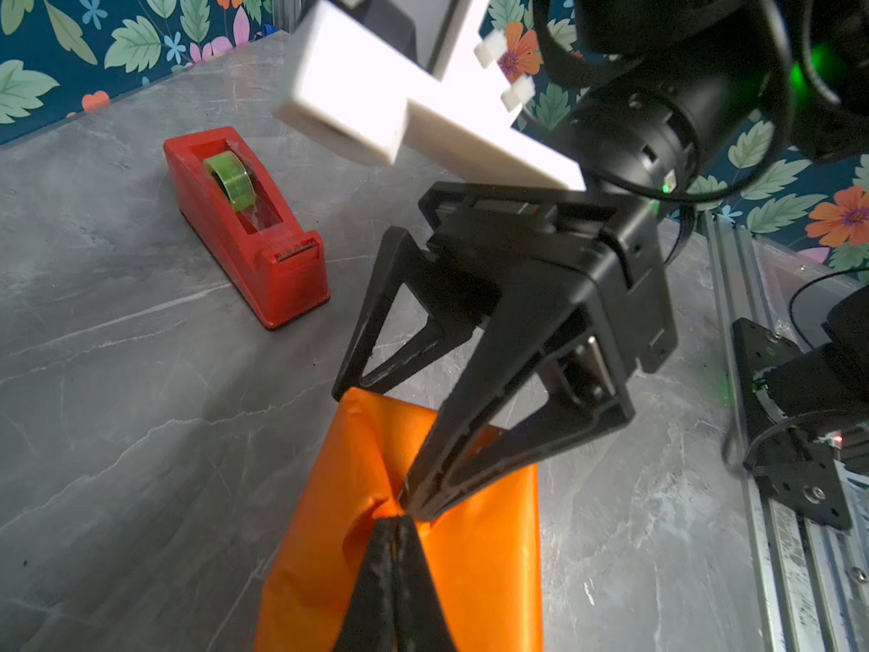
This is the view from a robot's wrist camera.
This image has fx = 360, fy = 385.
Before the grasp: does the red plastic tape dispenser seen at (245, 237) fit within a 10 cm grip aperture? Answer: Yes
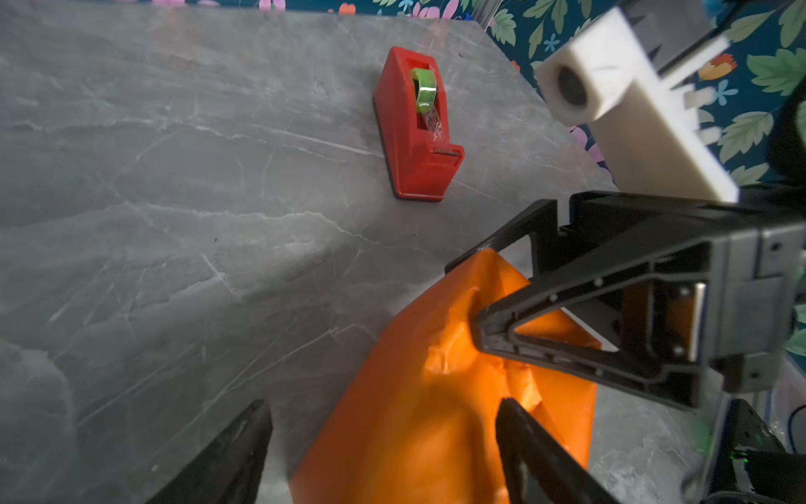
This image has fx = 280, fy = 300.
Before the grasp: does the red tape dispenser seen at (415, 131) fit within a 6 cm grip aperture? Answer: No
